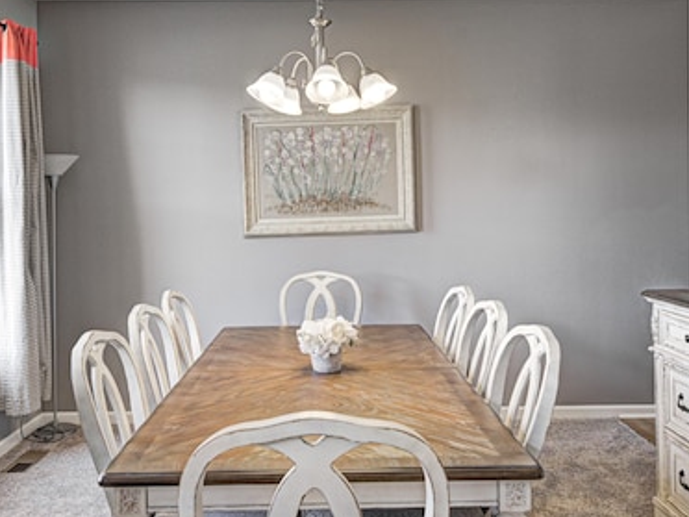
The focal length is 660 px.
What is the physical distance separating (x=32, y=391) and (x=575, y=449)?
296 centimetres

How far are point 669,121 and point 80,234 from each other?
3780 mm

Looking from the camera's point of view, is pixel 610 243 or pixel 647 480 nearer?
pixel 647 480

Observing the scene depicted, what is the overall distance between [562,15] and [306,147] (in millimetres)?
1823

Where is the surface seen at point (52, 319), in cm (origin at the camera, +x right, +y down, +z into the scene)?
(-180, 37, 406)

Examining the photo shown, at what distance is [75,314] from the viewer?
13.5 feet

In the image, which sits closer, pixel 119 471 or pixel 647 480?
pixel 119 471

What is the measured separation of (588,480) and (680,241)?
1.79 metres

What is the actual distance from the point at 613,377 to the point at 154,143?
3249 mm

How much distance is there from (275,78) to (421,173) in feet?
6.51

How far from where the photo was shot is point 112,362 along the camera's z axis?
429 cm

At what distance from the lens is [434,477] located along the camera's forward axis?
1.17 metres

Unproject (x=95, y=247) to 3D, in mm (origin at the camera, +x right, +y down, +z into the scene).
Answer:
(-1551, -74, 4073)

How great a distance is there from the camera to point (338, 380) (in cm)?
231

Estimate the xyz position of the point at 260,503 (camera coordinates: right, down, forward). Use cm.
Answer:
(-19, 55, 153)

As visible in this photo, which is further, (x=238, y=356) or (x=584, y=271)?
(x=584, y=271)

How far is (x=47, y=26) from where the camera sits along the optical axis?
3994 millimetres

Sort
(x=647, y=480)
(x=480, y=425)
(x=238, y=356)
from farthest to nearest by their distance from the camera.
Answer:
1. (x=647, y=480)
2. (x=238, y=356)
3. (x=480, y=425)

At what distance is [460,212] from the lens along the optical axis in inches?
164

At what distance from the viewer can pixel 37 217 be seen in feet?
12.2

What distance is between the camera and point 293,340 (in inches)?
120

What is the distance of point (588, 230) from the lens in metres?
4.19

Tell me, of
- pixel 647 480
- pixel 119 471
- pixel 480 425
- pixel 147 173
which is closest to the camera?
pixel 119 471
